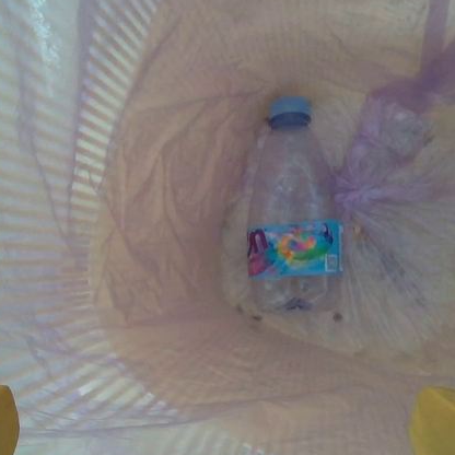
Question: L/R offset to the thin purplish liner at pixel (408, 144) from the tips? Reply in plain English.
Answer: Relative to the jaws, the side-to-side position of the thin purplish liner at pixel (408, 144) is 6.1 inches to the right.

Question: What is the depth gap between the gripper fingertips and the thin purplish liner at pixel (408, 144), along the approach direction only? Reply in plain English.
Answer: Projected onto the approach axis, the distance from the fingertips to the thin purplish liner at pixel (408, 144) comes to 10.9 inches.

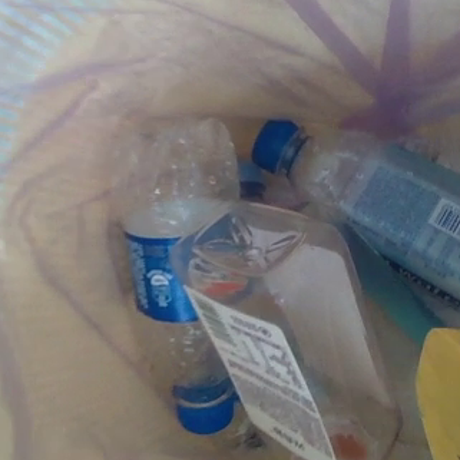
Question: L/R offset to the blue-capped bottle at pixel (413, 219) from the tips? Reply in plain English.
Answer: Relative to the jaws, the side-to-side position of the blue-capped bottle at pixel (413, 219) is 4.5 inches to the right.

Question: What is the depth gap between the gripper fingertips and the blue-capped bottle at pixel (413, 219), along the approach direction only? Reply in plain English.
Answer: Projected onto the approach axis, the distance from the fingertips to the blue-capped bottle at pixel (413, 219) comes to 6.6 inches.

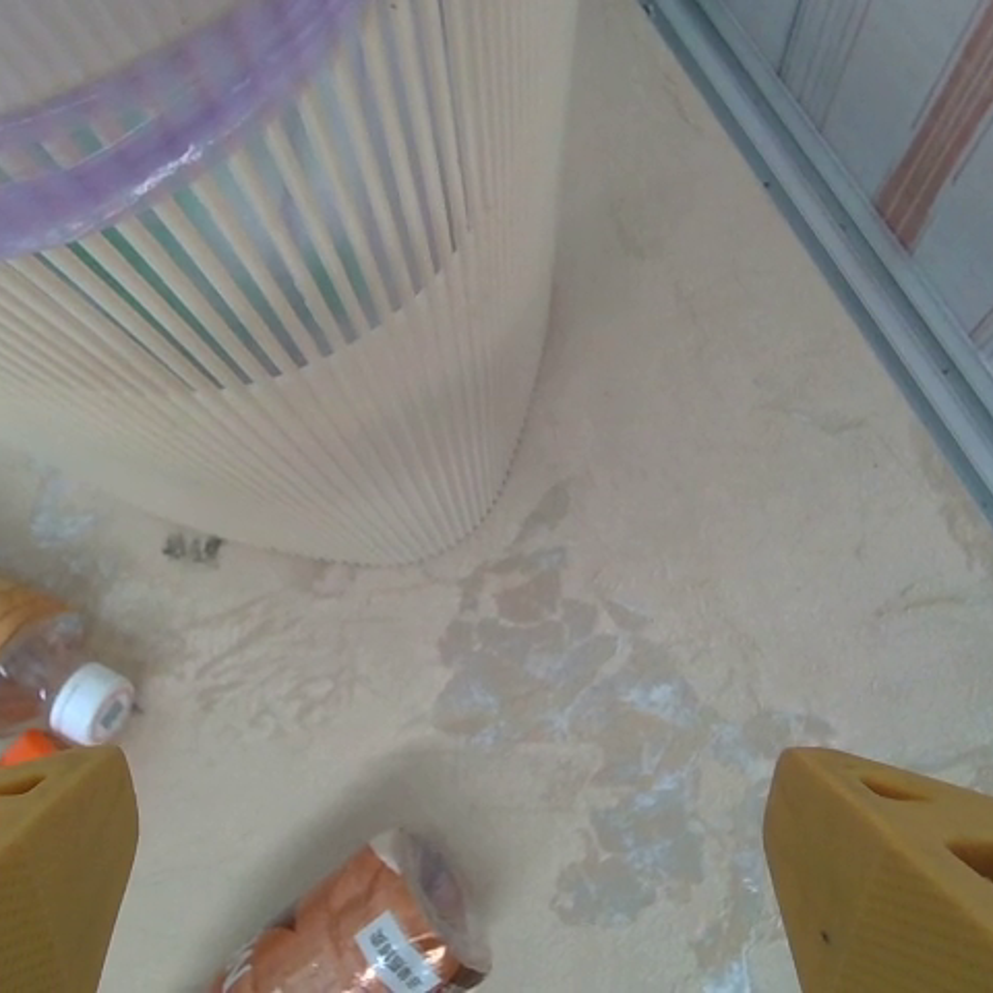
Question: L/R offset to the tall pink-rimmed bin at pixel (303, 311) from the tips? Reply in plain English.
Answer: Relative to the jaws, the side-to-side position of the tall pink-rimmed bin at pixel (303, 311) is 1.1 inches to the left.

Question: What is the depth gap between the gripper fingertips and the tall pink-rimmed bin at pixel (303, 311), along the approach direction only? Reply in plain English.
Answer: Projected onto the approach axis, the distance from the fingertips to the tall pink-rimmed bin at pixel (303, 311) comes to 3.1 inches.

